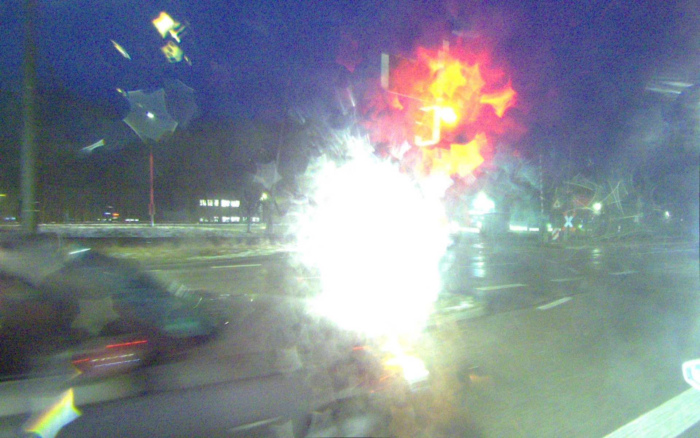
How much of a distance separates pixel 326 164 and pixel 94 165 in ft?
93.0

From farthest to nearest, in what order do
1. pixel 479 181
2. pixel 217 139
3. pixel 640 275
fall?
pixel 217 139, pixel 640 275, pixel 479 181

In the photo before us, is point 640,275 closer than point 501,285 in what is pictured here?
No

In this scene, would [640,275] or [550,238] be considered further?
[550,238]

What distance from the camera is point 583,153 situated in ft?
74.7

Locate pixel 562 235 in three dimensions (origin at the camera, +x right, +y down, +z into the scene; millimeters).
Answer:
(13772, 905, 23608)

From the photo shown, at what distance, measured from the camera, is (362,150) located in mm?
64371

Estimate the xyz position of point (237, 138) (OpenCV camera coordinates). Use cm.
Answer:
(-1670, -1149, 5187)

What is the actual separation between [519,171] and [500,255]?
12.0m

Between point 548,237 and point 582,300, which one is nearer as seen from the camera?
point 582,300

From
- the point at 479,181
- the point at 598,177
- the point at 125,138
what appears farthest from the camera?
the point at 125,138

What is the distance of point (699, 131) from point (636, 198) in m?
22.8

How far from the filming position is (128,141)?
4746 centimetres

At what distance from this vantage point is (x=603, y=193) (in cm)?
2238

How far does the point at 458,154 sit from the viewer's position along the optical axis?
5.85 metres

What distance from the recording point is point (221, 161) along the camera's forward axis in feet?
180

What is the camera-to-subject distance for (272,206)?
27946mm

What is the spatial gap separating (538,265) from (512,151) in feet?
25.3

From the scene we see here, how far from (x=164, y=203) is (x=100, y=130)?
510 inches

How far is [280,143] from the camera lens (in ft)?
91.9

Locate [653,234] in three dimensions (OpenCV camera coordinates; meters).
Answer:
(30.63, 1.28, 36.54)

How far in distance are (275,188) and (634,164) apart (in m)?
38.0

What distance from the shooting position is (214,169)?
44.6m
